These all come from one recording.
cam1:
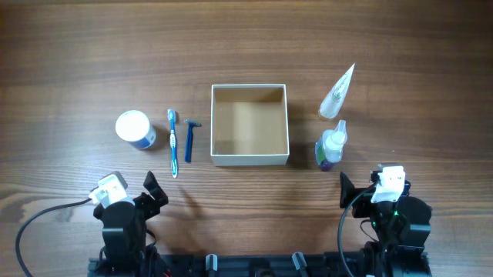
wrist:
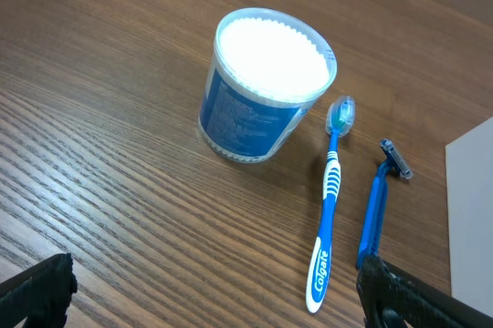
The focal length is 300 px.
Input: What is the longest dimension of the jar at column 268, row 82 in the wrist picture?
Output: approximately 4.3 inches
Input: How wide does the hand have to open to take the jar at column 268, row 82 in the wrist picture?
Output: approximately 2.9 inches
